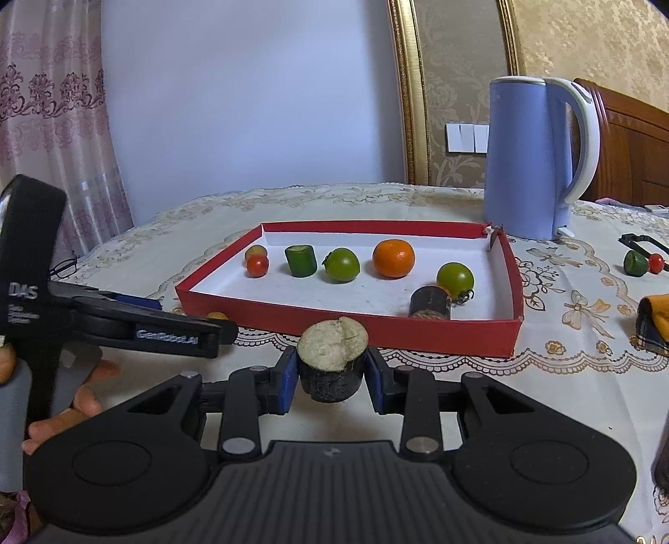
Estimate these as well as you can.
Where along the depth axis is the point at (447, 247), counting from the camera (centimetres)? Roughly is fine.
36 cm from the camera.
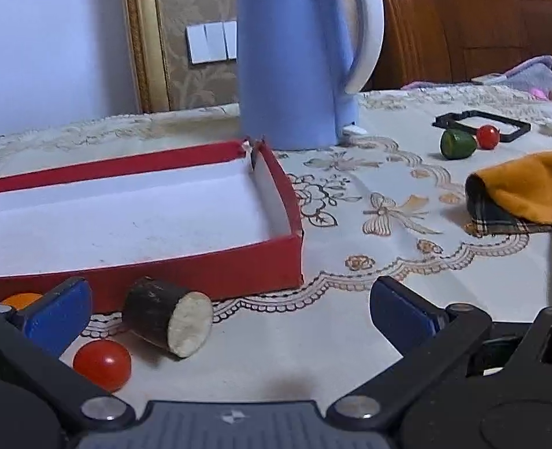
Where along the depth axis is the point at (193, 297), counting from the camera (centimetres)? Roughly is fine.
20 cm from the camera.
